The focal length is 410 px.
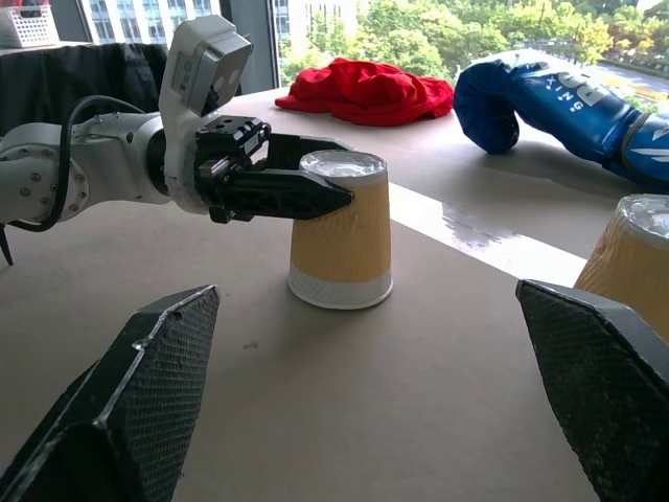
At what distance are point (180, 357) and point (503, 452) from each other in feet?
0.520

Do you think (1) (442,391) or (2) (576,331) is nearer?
(2) (576,331)

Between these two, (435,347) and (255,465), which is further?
(435,347)

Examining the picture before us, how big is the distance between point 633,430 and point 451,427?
13.9 centimetres

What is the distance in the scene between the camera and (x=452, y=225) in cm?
34.8

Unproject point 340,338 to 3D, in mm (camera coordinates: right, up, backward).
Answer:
(7, -50, -242)

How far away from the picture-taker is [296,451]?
7.23 inches

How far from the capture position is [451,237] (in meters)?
0.331

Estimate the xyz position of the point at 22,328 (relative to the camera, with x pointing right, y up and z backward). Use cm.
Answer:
(-19.4, -4.8, -25.9)

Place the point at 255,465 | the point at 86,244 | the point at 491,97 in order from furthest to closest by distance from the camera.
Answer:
1. the point at 491,97
2. the point at 86,244
3. the point at 255,465

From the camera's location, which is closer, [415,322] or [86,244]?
[415,322]

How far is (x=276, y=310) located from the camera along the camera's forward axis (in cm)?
26.7

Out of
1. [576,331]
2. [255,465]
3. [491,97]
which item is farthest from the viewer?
[491,97]

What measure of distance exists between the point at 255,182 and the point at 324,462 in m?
0.141

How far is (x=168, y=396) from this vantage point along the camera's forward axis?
7.2cm

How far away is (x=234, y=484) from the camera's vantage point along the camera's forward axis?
172 millimetres

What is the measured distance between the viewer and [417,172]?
448mm

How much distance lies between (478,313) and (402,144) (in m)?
0.320

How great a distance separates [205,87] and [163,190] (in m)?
0.077

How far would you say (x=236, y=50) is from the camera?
227mm

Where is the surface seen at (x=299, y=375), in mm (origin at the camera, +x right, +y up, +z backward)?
(-16, -66, -219)

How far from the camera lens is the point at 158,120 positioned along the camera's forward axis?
0.258 metres

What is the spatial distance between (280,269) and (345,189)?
102 millimetres
